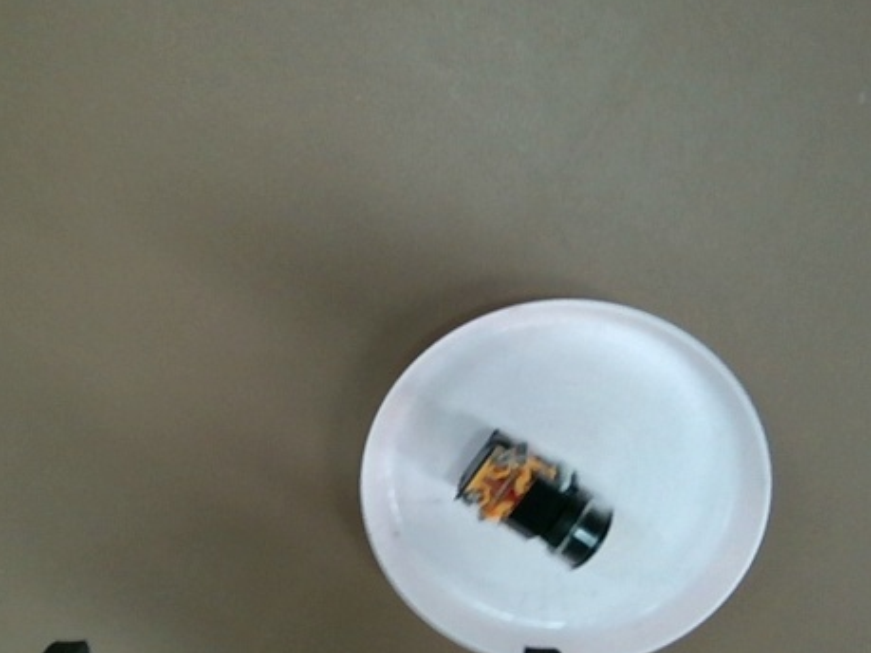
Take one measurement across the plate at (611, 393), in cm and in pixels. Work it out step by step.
Real span ≈ 18.6 cm
Opposite edges: (361, 484), (771, 484)
Apparent span = 771 - 361 = 410 px
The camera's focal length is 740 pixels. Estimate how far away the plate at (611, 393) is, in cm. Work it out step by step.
Depth = focal length × real span / apparent span = 740 × 18.6 / 410 = 33.6 cm
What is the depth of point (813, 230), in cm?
30.8
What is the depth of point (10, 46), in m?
0.343
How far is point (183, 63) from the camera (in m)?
0.332
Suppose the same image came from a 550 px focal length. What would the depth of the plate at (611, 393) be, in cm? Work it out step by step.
Depth = focal length × real span / apparent span = 550 × 18.6 / 410 = 25.0 cm
